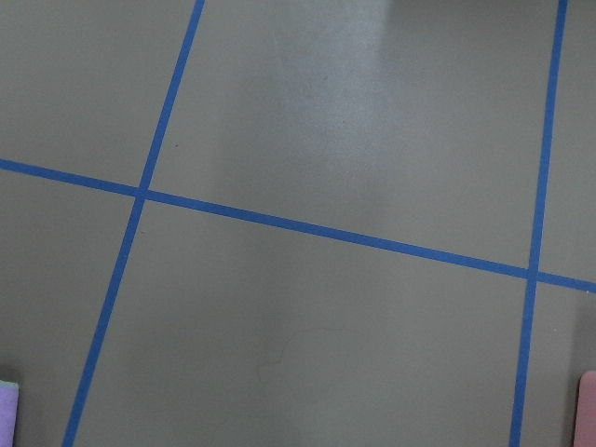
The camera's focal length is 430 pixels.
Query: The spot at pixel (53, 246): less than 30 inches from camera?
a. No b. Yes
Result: b
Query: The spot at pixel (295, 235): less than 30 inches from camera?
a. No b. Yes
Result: b
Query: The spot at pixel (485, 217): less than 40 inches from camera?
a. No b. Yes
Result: b
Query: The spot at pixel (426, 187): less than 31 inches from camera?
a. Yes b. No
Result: a
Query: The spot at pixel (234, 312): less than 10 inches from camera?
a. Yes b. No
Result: b
